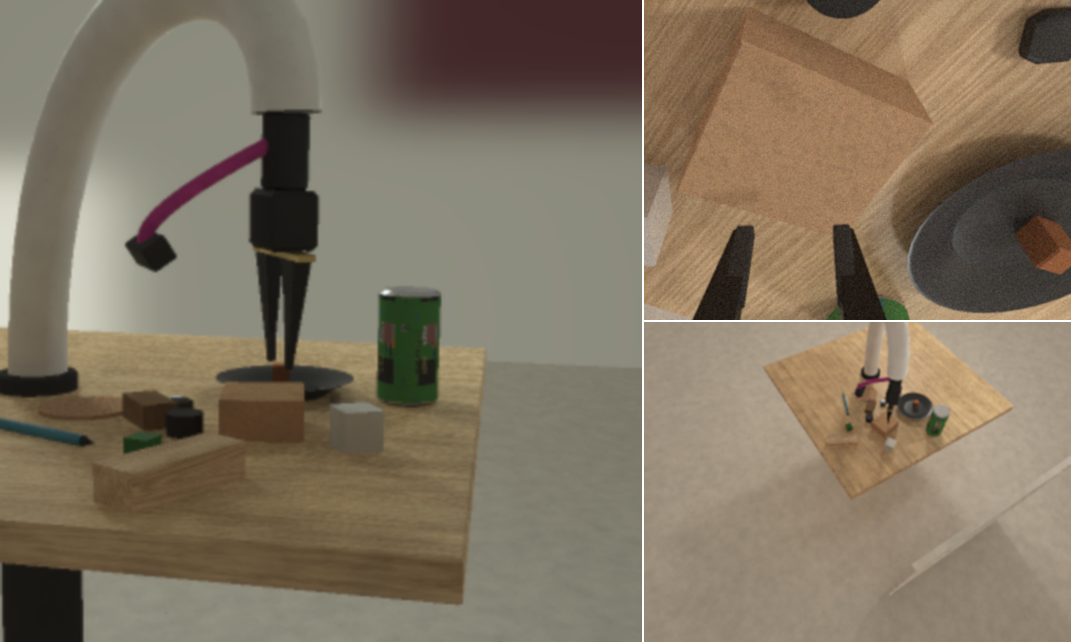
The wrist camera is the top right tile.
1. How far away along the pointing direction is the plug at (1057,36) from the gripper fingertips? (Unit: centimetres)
Approximately 5.7 centimetres.
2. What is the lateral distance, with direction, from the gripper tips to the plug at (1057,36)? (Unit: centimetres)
About 11.5 centimetres right.
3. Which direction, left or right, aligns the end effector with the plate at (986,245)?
Right, no doubt.
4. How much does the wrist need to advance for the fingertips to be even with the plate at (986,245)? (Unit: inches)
2.6 inches in the pointing direction.
